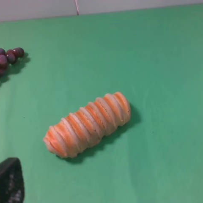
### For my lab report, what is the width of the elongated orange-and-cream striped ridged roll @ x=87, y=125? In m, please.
0.059 m

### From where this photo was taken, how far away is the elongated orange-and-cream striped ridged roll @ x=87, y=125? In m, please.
0.376 m

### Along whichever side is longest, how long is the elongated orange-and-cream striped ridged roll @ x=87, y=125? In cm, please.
14.1 cm

